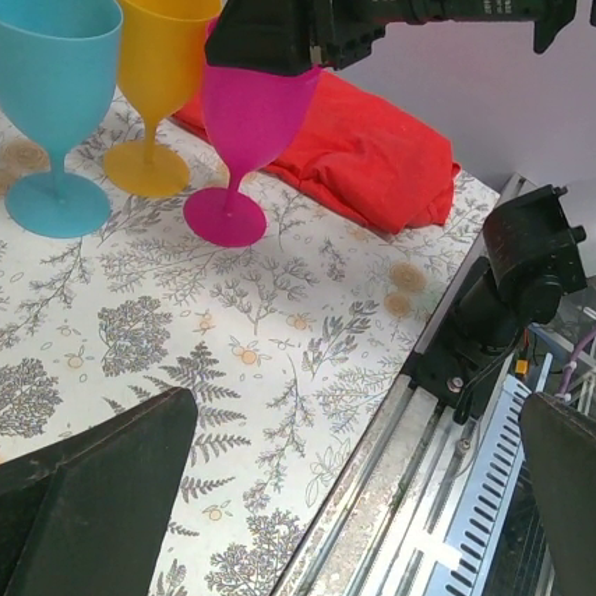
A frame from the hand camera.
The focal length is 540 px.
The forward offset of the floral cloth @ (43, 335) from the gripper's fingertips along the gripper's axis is 6.3 in.
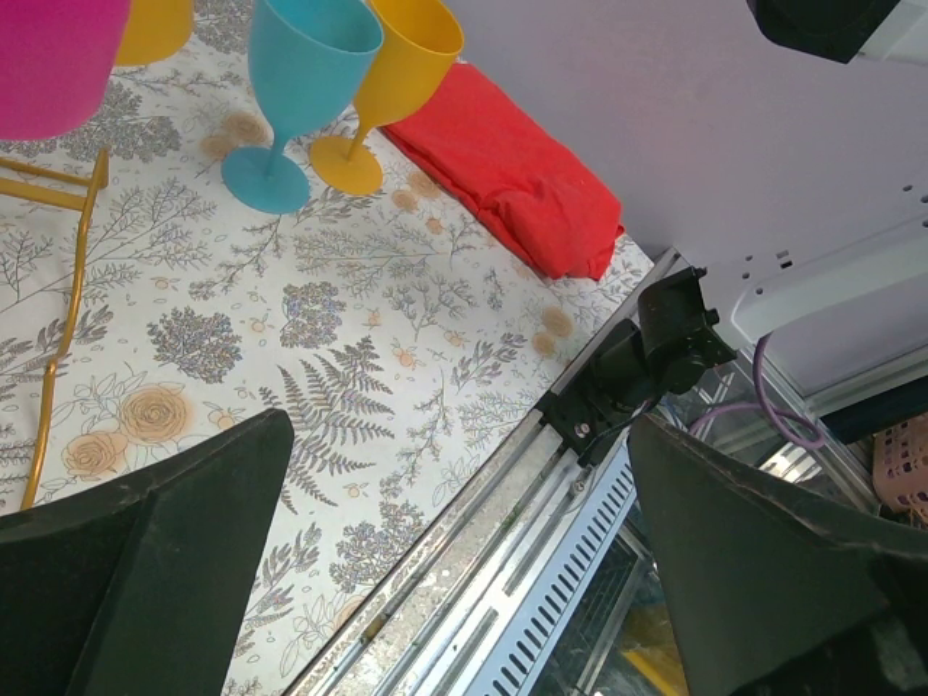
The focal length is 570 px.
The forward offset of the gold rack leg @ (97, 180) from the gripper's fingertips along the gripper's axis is 9.7 in.
